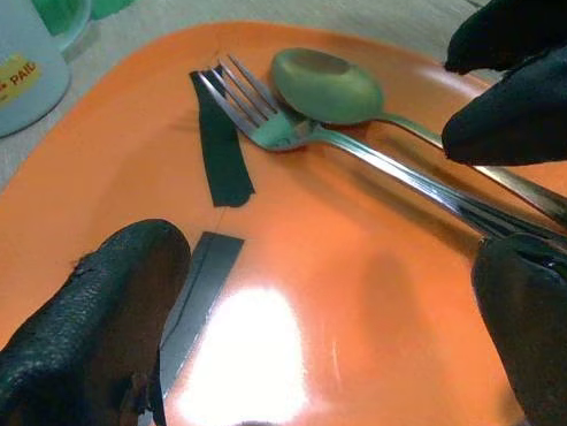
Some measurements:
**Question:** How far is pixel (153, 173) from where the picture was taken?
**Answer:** Roughly 20.8 cm.

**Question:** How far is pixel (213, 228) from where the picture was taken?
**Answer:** Roughly 18.5 cm.

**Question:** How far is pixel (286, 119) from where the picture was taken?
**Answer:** Roughly 21.3 cm.

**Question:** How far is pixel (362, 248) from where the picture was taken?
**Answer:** Roughly 17.0 cm.

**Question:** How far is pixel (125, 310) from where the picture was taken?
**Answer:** Roughly 7.2 cm.

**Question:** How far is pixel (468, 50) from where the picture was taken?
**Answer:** Roughly 16.1 cm.

